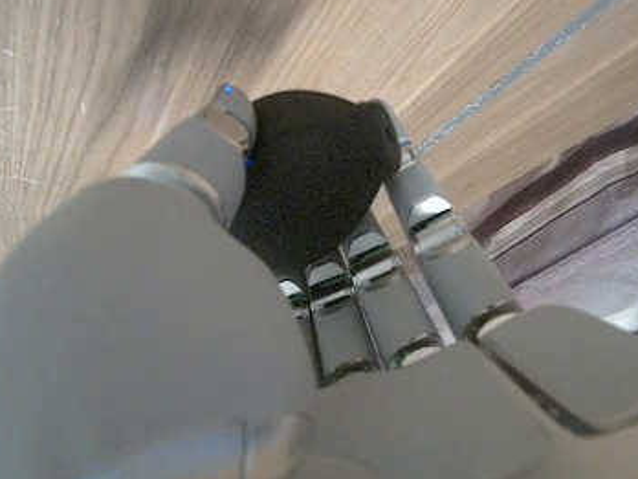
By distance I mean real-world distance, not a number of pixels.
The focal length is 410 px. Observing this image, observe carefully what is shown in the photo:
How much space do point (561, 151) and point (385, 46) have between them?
1.272ft

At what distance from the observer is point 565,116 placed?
45.2cm

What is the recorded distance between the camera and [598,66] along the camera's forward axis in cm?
37.7

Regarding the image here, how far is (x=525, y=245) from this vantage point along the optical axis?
1.827 feet

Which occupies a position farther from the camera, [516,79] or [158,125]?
[516,79]

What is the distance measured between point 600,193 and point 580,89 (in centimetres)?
15.4

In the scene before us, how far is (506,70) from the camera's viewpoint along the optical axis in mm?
340

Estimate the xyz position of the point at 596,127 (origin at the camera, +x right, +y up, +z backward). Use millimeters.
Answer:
(340, 124, -509)

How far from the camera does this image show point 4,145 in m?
0.255

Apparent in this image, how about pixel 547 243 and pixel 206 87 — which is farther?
pixel 547 243

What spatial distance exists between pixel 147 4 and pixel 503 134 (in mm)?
372

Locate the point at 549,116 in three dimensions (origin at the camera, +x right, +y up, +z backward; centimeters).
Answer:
(24.3, 11.7, -44.0)

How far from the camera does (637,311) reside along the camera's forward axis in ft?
1.598

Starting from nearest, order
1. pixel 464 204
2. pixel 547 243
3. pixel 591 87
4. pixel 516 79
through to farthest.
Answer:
1. pixel 516 79
2. pixel 591 87
3. pixel 547 243
4. pixel 464 204

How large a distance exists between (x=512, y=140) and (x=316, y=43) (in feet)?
1.013

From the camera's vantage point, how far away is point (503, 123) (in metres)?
0.425

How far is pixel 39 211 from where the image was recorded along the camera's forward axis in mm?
327

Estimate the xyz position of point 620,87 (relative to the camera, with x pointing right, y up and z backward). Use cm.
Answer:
(30.9, 14.1, -42.9)

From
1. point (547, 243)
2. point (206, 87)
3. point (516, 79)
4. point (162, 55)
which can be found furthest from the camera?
point (547, 243)

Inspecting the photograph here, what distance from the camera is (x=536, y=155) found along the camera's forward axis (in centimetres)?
53.2

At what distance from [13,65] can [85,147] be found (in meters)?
0.070

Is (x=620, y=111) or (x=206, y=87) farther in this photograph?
(x=620, y=111)

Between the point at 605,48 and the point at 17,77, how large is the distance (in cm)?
41.9
